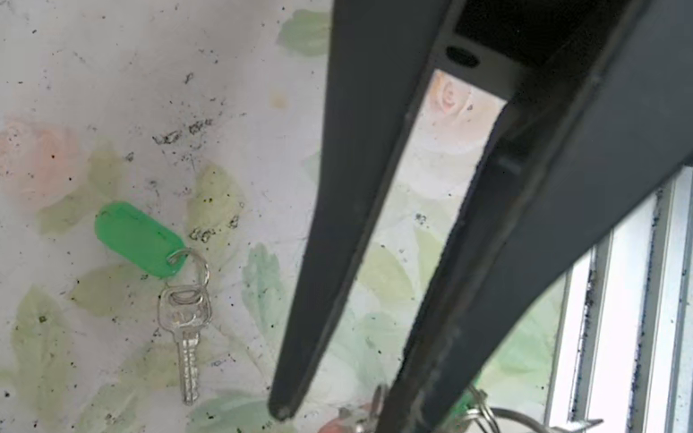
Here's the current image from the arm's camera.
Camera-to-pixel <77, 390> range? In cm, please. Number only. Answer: 27.6
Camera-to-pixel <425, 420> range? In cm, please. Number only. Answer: 8.8
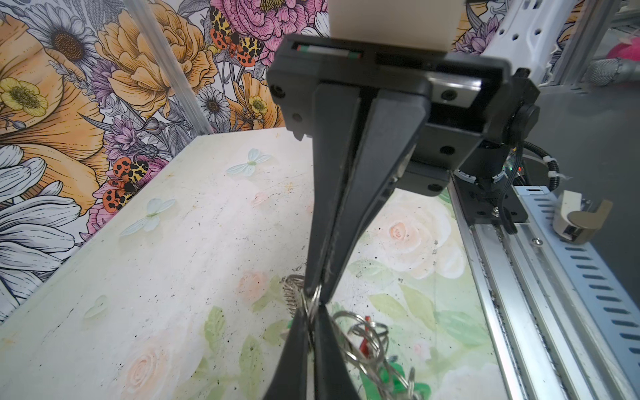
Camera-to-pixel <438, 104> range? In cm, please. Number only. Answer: 9.9
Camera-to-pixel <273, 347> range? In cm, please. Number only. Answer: 25.9
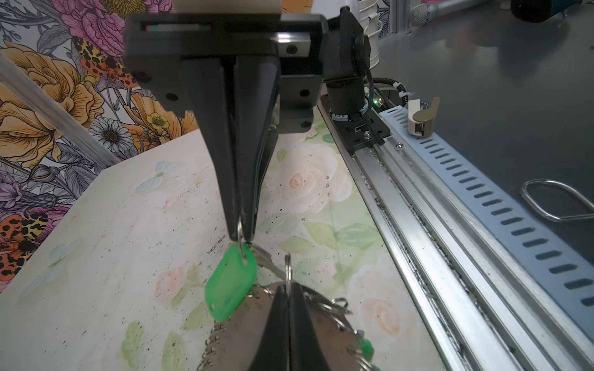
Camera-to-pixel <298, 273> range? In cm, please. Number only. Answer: 23.3
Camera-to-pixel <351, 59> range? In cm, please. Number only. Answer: 29.8
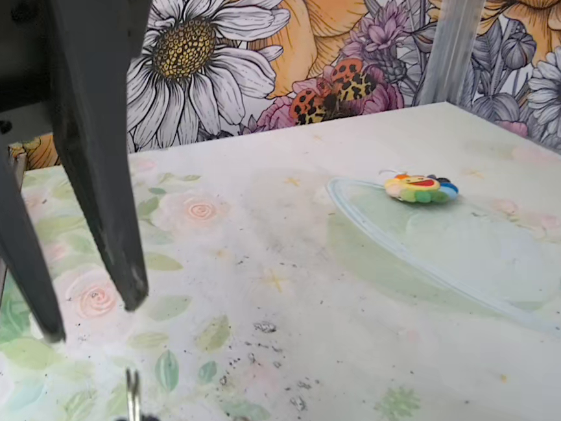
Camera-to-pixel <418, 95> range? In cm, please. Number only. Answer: 89.8
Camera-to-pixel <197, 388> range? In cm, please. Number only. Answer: 34.4
